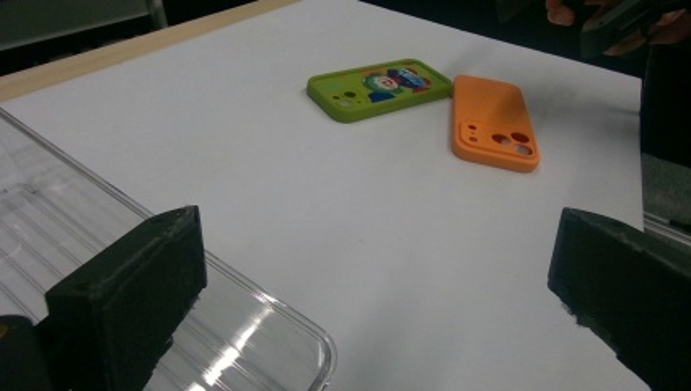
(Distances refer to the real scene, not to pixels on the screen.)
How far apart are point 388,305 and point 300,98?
23.3 cm

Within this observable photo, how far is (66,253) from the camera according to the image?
20.7cm

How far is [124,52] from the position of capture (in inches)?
17.23

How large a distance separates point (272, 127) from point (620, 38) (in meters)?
0.274

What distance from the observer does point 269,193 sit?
0.260 m

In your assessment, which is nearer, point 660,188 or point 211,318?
point 211,318

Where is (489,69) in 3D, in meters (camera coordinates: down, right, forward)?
(-0.163, 0.185, 0.452)

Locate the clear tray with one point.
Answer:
[245, 342]

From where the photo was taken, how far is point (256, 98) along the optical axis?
349 millimetres

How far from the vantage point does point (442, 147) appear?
32.2 cm

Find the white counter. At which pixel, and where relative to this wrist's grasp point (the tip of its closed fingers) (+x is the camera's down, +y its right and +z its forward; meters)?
(269,171), offset (-0.026, -0.069, 0.162)

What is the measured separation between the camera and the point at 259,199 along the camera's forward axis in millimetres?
254

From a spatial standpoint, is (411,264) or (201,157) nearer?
(411,264)

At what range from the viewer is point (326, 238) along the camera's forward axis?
235mm

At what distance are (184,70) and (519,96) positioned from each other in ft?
1.178

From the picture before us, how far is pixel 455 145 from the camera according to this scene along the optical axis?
0.309m

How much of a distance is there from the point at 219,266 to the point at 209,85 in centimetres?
22.3

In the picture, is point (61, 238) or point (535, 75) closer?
point (61, 238)

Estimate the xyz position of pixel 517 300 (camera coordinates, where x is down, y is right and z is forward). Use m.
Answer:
(0.064, 0.106, 0.217)
